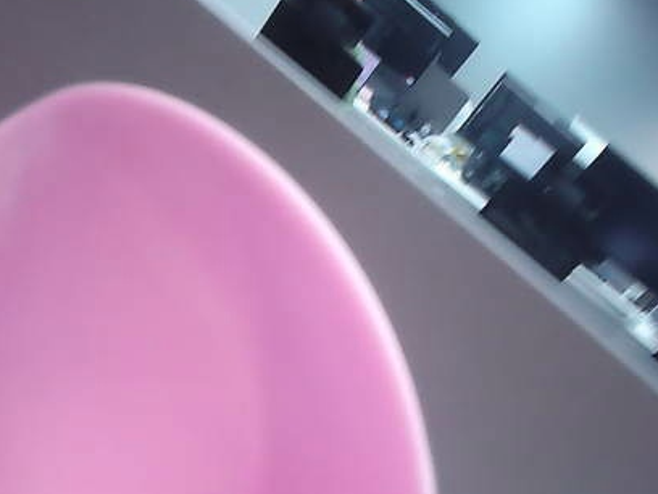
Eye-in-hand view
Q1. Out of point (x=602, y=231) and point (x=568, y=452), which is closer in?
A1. Point (x=568, y=452).

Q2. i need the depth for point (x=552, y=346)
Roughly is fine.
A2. Approx. 58cm.

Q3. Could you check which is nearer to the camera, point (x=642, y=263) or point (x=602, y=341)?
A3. Point (x=602, y=341).

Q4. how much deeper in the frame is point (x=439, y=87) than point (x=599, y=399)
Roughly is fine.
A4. Approx. 302cm.

